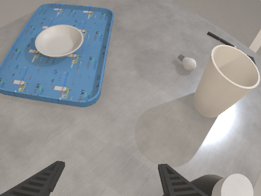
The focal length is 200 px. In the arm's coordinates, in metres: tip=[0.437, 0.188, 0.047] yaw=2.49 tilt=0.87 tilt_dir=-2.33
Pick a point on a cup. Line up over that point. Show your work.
Cup: at (221, 88)
Where the gripper would land, going straight down: (106, 184)
Offset right in the picture: about 0.137 m
Offset up in the picture: about 0.104 m
Picture right, in the arm's axes = (cos(yaw), sin(yaw)) = (cos(2.49), sin(2.49)) = (-0.795, 0.606)
Picture up, in the arm's axes = (-sin(yaw), cos(yaw)) = (-0.606, -0.795)
Move = offset right * picture right + offset up * picture up = 0.137 * (-0.795, 0.606) + 0.104 * (-0.606, -0.795) = (-0.172, 0.000) m
New position = tip + move = (0.437, 0.188) + (-0.172, 0.000) = (0.265, 0.188) m
Distance to move = sqrt((-0.172)^2 + 0.000^2) = 0.172 m
Lined up to begin with (within 0.02 m)? 0.172 >= 0.02, so no
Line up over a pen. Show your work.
Pen: at (221, 39)
Where the gripper would land, going straight down: (106, 184)
Offset right in the picture: about 0.252 m
Offset up in the picture: about 0.311 m
Picture right, in the arm's axes = (cos(yaw), sin(yaw)) = (cos(2.49), sin(2.49)) = (-0.795, 0.606)
Picture up, in the arm's axes = (-sin(yaw), cos(yaw)) = (-0.606, -0.795)
Move = offset right * picture right + offset up * picture up = 0.252 * (-0.795, 0.606) + 0.311 * (-0.606, -0.795) = (-0.389, -0.095) m
New position = tip + move = (0.437, 0.188) + (-0.389, -0.095) = (0.048, 0.093) m
Distance to move = sqrt((-0.389)^2 + (-0.095)^2) = 0.400 m
Lined up to begin with (within 0.02 m)? 0.400 >= 0.02, so no
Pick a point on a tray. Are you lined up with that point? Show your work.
Tray: at (59, 74)
Where the gripper would land, going straight down: (106, 184)
Offset right in the picture: about -0.088 m
Offset up in the picture: about 0.163 m
Picture right, in the arm's axes = (cos(yaw), sin(yaw)) = (cos(2.49), sin(2.49)) = (-0.795, 0.606)
Picture up, in the arm's axes = (-sin(yaw), cos(yaw)) = (-0.606, -0.795)
Move = offset right * picture right + offset up * picture up = -0.088 * (-0.795, 0.606) + 0.163 * (-0.606, -0.795) = (-0.029, -0.183) m
New position = tip + move = (0.437, 0.188) + (-0.029, -0.183) = (0.408, 0.005) m
Distance to move = sqrt((-0.029)^2 + (-0.183)^2) = 0.185 m
Lined up (within 0.02 m)? 0.185 >= 0.02, so no
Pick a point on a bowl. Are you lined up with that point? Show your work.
Bowl: at (59, 41)
Where the gripper would land, going straight down: (106, 184)
Offset right in the picture: about -0.104 m
Offset up in the picture: about 0.239 m
Picture right, in the arm's axes = (cos(yaw), sin(yaw)) = (cos(2.49), sin(2.49)) = (-0.795, 0.606)
Picture up, in the arm's axes = (-sin(yaw), cos(yaw)) = (-0.606, -0.795)
Move = offset right * picture right + offset up * picture up = -0.104 * (-0.795, 0.606) + 0.239 * (-0.606, -0.795) = (-0.062, -0.253) m
New position = tip + move = (0.437, 0.188) + (-0.062, -0.253) = (0.375, -0.065) m
Distance to move = sqrt((-0.062)^2 + (-0.253)^2) = 0.260 m
Lined up (within 0.02 m)? 0.260 >= 0.02, so no
